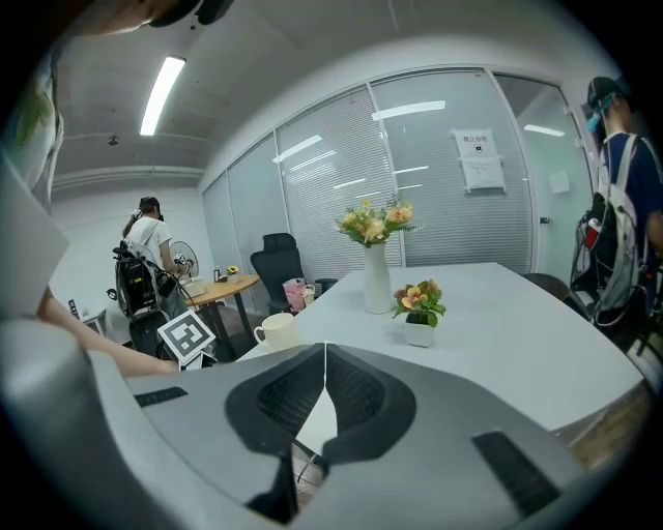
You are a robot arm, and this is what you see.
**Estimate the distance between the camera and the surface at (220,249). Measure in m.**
Approximately 2.37 meters

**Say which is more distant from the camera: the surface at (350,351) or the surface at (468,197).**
The surface at (468,197)

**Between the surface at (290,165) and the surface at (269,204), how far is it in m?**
Approximately 0.49 meters

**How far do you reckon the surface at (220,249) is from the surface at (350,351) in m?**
Approximately 2.98 meters

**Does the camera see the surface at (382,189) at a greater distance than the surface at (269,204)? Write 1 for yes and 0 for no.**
0

